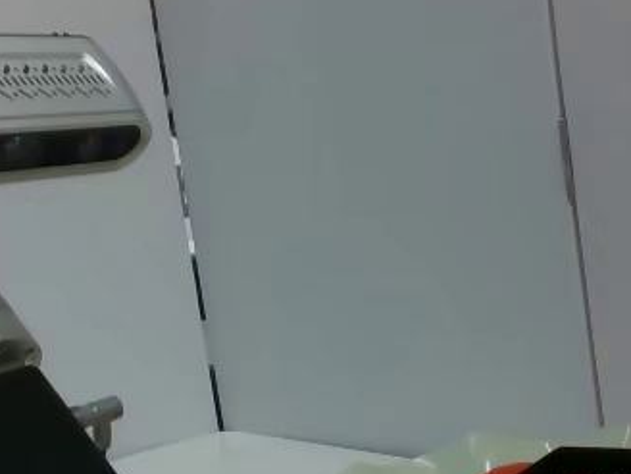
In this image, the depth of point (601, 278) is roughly 25 inches.
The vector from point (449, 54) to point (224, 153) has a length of 10 inches.
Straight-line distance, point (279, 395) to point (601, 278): 13 inches.
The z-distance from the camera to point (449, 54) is 28 inches.
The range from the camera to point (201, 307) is 38 inches.
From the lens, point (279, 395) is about 36 inches away.
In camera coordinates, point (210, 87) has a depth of 36 inches.
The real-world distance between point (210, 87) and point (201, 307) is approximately 7 inches.
